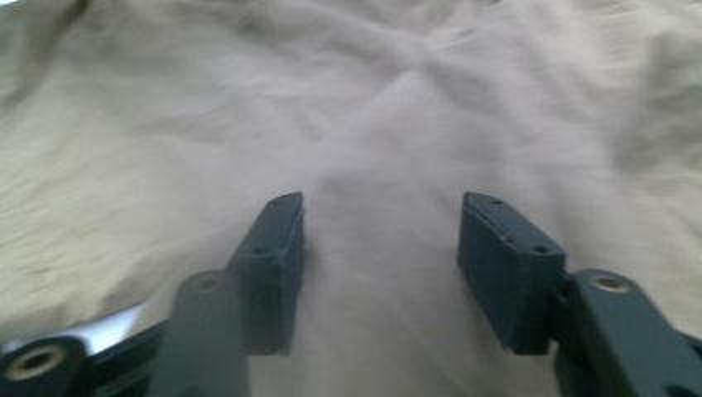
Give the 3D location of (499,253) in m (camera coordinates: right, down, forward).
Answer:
(0.035, 0.013, 0.083)

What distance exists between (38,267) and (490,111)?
247 mm

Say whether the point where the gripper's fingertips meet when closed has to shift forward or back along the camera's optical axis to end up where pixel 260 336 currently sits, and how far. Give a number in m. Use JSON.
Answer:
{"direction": "back", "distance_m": 0.035}

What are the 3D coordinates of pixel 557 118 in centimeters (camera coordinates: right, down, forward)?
(12.6, -4.9, 21.9)

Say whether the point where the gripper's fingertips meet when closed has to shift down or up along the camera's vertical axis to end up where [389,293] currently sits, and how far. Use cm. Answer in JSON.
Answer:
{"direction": "down", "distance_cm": 3.5}

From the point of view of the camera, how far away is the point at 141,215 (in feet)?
0.590

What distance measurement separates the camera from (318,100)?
23.9 centimetres

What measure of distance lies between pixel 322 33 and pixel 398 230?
6.15 inches

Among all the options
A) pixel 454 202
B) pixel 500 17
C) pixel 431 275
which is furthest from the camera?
pixel 500 17

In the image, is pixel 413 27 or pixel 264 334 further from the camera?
pixel 413 27

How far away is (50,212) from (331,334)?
154 mm

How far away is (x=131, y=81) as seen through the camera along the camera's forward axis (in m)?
0.247

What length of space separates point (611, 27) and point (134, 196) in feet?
1.203

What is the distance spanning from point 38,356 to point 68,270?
129mm

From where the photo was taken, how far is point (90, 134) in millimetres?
216

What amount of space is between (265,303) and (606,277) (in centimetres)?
6.8

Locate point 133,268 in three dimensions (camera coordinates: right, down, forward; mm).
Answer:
(-98, 32, 161)

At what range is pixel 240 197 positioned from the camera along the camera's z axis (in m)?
0.191

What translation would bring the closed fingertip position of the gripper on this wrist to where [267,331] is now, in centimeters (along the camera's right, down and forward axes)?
(-2.7, 2.2, -3.5)

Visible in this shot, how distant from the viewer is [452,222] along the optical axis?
175mm

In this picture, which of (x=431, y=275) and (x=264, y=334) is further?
(x=431, y=275)

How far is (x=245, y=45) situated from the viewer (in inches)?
10.85

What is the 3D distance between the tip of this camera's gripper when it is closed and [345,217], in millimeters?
67

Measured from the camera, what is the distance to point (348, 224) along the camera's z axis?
0.579 ft

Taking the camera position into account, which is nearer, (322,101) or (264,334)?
(264,334)

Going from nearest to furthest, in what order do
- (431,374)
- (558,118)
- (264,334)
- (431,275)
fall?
1. (264,334)
2. (431,374)
3. (431,275)
4. (558,118)

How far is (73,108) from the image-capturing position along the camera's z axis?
9.04 inches
